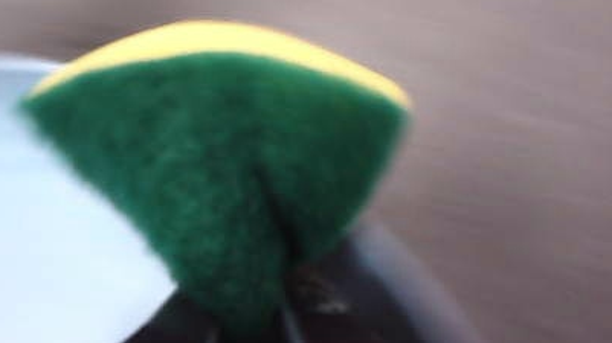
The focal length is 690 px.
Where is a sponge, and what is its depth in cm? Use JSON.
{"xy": [241, 141], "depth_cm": 9.9}
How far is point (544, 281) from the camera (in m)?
0.306
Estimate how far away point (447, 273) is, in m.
0.311
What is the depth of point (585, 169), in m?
0.327
